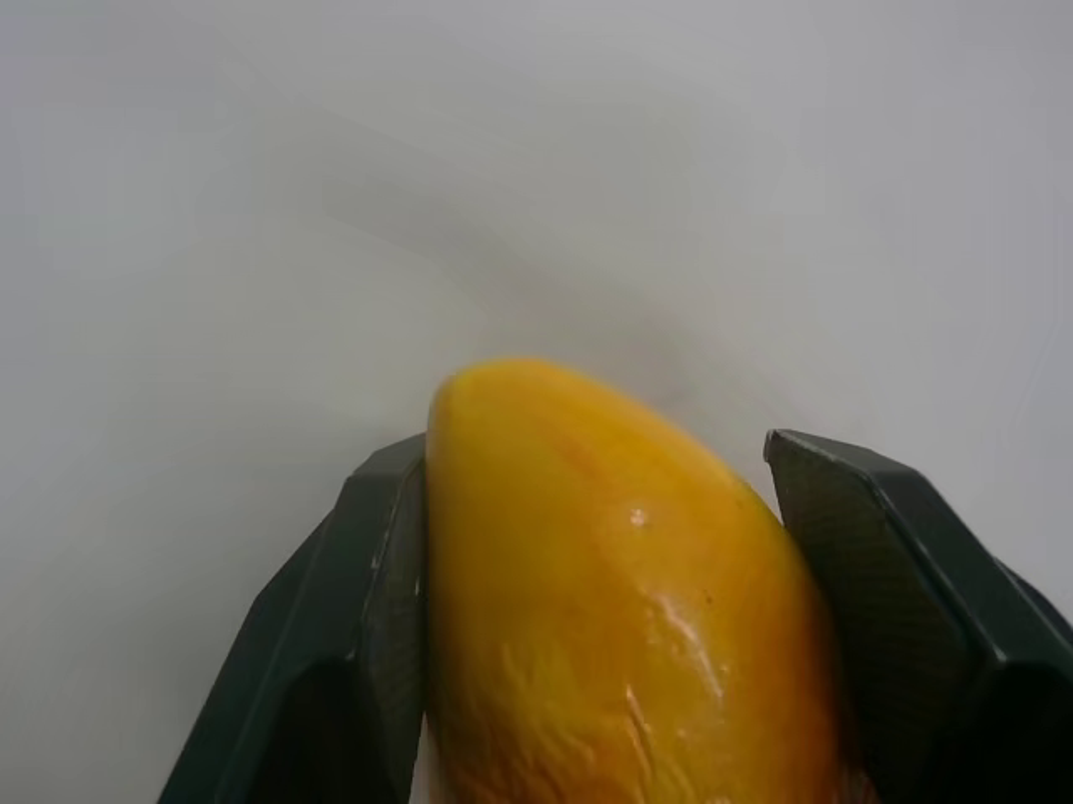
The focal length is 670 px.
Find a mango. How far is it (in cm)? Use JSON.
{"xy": [631, 645], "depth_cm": 6.2}
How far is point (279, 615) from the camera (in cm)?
6.1
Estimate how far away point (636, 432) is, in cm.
7.7
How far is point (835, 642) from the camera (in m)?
0.074
